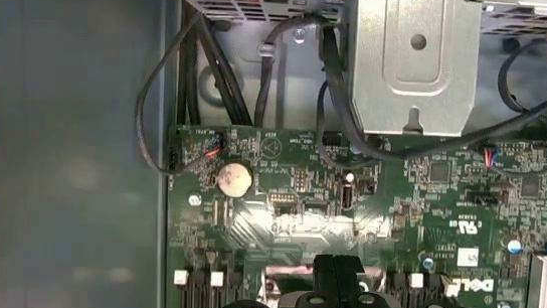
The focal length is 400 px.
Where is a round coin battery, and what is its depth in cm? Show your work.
Pixel: (232, 177)
Edges: (221, 167), (246, 192)
Size in the image = sqrt((246 - 221)^2 + (192 - 167)^2) = 35 px
Real size ≈ 2.1 cm
Depth = focal length * real size / size in the image = 400 * 2.1 / 35 = 24.0 cm
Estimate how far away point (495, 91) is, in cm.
25.5
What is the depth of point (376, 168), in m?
0.243
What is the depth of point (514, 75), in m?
0.256
